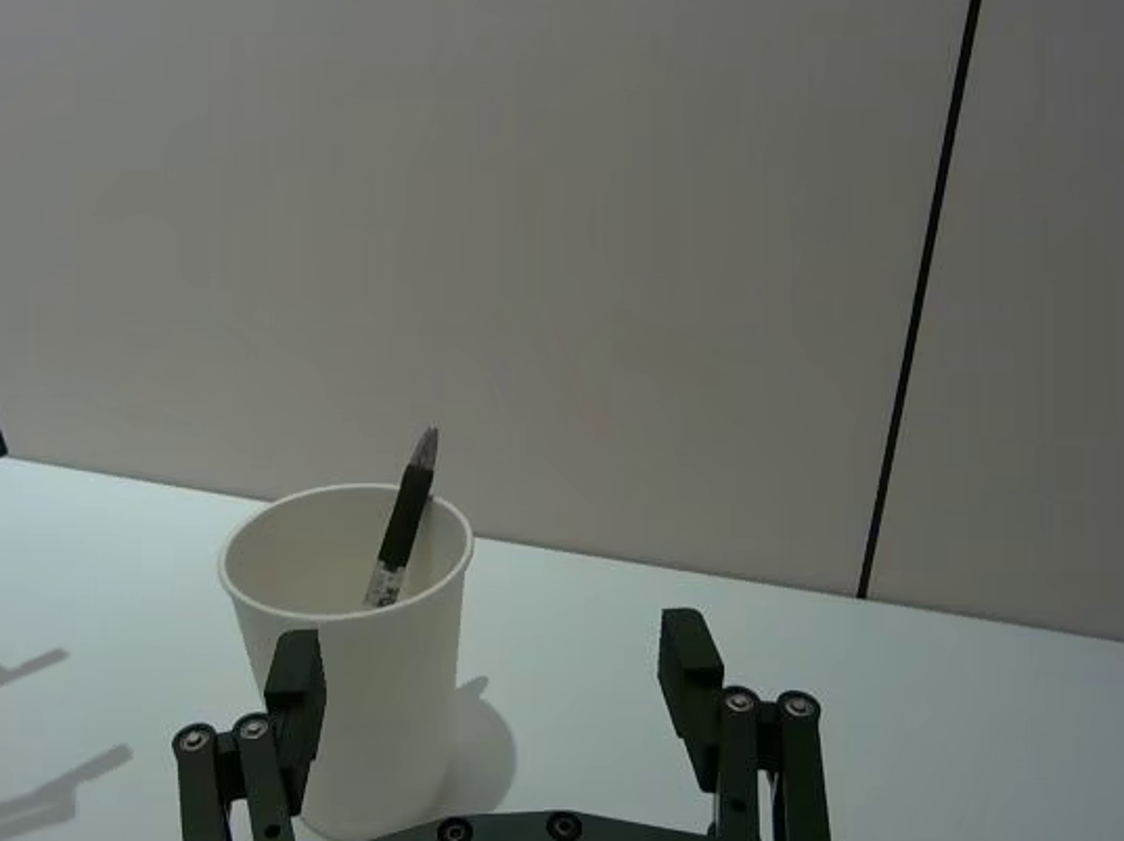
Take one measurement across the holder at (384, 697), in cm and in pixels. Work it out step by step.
Actual size ~ 12.9 cm
Edges: (321, 488), (434, 801)
Size in pixels = sqrt((434 - 321)**2 + (801 - 488)**2) = 333 px
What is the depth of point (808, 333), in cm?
40.7
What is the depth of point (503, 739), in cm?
35.7
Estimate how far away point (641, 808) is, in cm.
32.4
